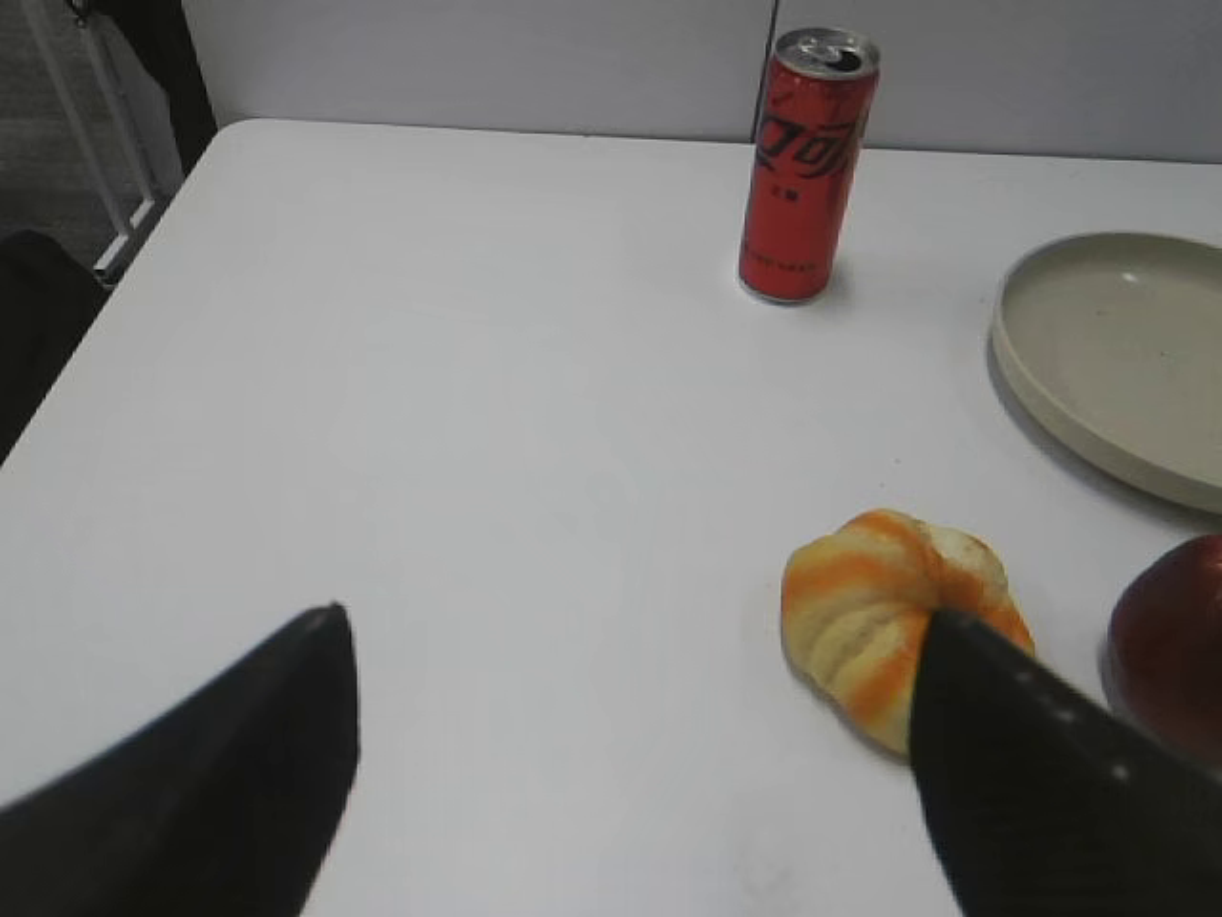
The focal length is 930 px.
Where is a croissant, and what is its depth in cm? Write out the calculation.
Location: (894, 621)
Opposite edges: (812, 686), (985, 545)
Span in pixels = √((985 - 812)² + (686 - 545)²) = 223 px
Physical span ≈ 8.0 cm
Distance = focal length × physical span / span in pixels = 930 × 8.0 / 223 = 33.4 cm
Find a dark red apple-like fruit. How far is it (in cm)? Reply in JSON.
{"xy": [1177, 648], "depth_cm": 31.2}
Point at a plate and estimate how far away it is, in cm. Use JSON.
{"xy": [1125, 362], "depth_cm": 49.7}
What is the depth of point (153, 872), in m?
0.073
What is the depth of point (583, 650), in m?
0.366
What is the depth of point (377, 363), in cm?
48.1
